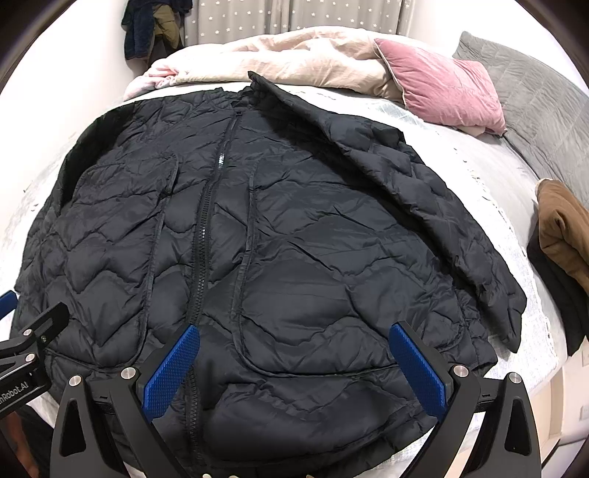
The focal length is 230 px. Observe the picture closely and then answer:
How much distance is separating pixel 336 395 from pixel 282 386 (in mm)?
40

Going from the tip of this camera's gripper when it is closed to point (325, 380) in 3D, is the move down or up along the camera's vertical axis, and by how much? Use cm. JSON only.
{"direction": "down", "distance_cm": 5.5}

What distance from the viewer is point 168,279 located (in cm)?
19.6

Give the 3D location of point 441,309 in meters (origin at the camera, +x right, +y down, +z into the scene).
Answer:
(0.143, 0.053, 0.184)

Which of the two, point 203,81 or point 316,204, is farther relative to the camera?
point 203,81

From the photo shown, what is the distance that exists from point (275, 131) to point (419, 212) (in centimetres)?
25.9

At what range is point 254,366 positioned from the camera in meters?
0.148

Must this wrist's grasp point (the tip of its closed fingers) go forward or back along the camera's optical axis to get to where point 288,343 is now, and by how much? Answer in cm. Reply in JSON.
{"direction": "forward", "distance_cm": 3.1}

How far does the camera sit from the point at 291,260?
19.9 cm

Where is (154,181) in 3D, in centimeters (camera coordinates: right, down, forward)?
(-19.1, -10.1, 25.2)

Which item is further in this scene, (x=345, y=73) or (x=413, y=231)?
(x=345, y=73)

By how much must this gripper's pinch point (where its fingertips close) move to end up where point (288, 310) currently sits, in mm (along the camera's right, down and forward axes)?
(-6, 6, 43)

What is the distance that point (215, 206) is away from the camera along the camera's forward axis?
0.233 m

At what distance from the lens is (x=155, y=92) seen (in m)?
0.575

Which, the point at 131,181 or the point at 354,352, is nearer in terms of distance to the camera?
the point at 354,352

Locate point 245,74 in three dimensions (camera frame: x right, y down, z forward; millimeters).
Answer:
(-172, -623, 578)

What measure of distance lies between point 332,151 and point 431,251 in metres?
0.184

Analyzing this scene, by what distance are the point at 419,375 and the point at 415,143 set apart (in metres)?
0.499

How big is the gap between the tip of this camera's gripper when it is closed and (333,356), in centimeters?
5.5

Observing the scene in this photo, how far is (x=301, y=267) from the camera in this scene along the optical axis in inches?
7.65

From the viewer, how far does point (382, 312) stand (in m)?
0.178

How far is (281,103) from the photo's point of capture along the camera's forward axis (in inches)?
12.74

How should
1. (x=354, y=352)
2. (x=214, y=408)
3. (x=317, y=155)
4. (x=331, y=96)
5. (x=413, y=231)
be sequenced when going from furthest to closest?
(x=331, y=96) > (x=317, y=155) > (x=413, y=231) > (x=354, y=352) > (x=214, y=408)

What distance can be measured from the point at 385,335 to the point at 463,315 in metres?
0.103

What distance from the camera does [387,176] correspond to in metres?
0.233

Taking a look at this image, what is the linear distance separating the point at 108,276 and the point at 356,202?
29.5cm

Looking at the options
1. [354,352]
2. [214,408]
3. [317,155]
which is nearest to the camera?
[214,408]
